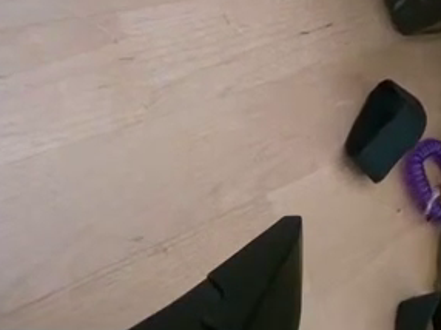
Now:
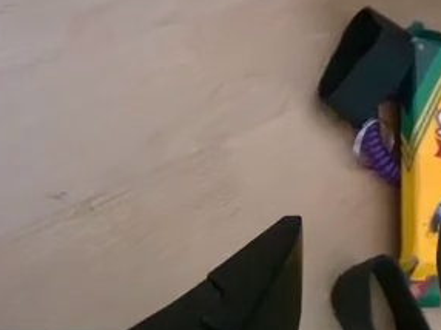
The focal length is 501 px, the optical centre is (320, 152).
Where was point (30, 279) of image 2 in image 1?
[119, 307]
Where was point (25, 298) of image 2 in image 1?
[116, 322]
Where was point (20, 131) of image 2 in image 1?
[113, 186]
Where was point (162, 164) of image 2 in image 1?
[221, 213]
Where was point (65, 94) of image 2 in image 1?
[146, 155]
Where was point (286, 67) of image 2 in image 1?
[318, 130]
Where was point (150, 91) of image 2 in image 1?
[211, 152]
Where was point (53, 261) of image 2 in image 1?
[137, 292]
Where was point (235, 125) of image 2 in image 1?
[278, 180]
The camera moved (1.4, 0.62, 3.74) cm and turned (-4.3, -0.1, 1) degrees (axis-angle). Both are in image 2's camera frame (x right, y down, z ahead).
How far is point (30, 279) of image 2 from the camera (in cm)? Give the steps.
Match in image 1: (119, 307)
Lens distortion: small
With the camera's turn undone = (119, 307) rotated by (4.3, 0.1, -1) degrees = (126, 270)
Disparity in x = 126 - 30 = 96 px
Pixels from centre = 126 - 320 = -194 px
Depth = (focal length * move right - pixels from centre * move ahead) / disparity = (501 * 1.4 - (-194) * 3.74) / 96 = (701.4 - (-725.56)) / 96 = 1426.96 / 96 = 14.9 cm
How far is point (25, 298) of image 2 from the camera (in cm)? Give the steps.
Match in image 1: (116, 322)
Lens distortion: small
With the camera's turn undone = (116, 322) rotated by (4.3, 0.1, -1) degrees = (124, 284)
Disparity in x = 124 - 25 = 99 px
Pixels from centre = 124 - 320 = -196 px
Depth = (focal length * move right - pixels from centre * move ahead) / disparity = (501 * 1.4 - (-196) * 3.74) / 99 = (701.4 - (-733.04)) / 99 = 1434.44 / 99 = 14.5 cm
